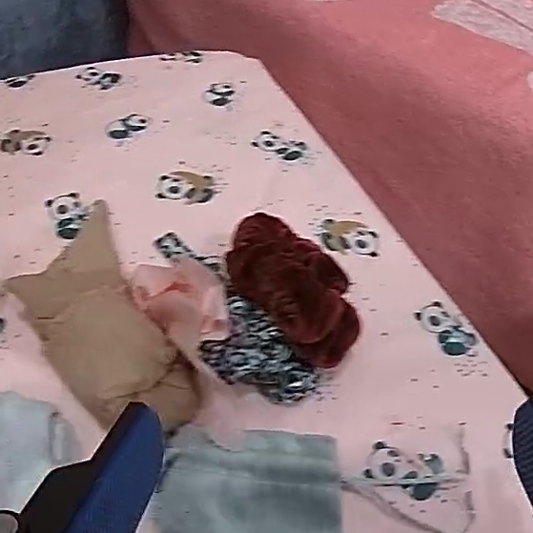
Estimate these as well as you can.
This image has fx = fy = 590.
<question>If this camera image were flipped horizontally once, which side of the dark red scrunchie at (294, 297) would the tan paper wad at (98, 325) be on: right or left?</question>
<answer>right</answer>
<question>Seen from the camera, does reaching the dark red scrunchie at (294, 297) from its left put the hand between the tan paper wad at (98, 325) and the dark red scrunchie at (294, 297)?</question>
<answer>yes</answer>
